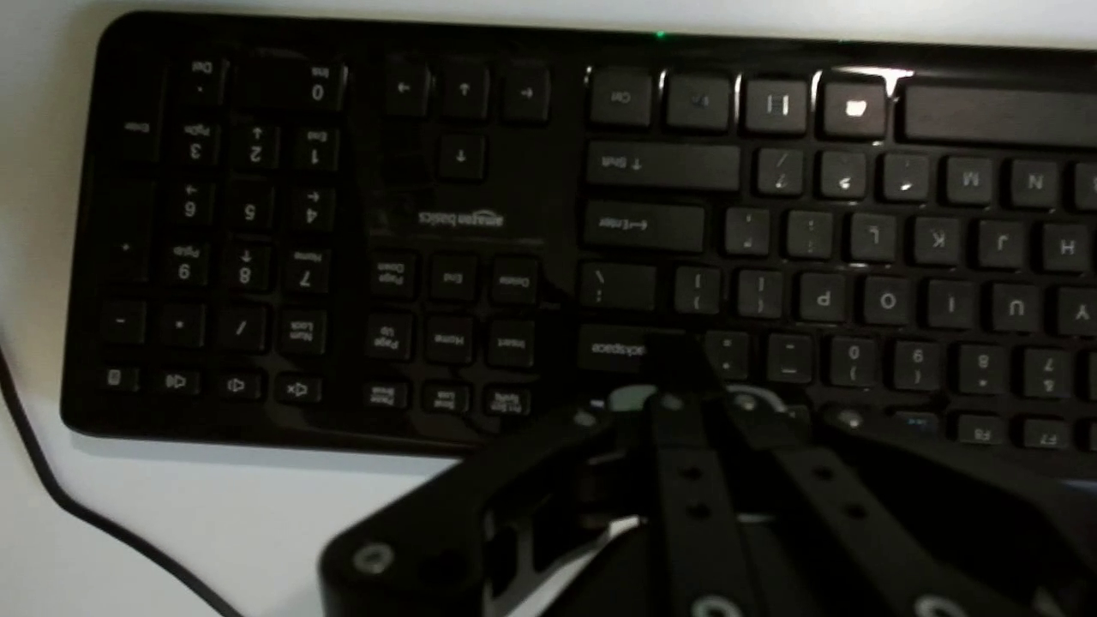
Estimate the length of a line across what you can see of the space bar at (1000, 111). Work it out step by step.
True size: about 1.6 cm
Edge pixels: (999, 142), (1001, 89)
Size in pixels = sqrt((1001 - 999)^2 + (142 - 89)^2) = 53 px
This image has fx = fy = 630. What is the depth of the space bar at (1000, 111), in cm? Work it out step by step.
Distance = focal length * true size / size in pixels = 630 * 1.6 / 53 = 19.0 cm
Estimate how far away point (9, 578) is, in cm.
22.1
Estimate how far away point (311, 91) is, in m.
0.196
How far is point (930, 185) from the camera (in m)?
0.192
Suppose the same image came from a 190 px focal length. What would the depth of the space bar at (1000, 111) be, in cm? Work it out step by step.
Distance = focal length * true size / size in pixels = 190 * 1.6 / 53 = 5.7 cm
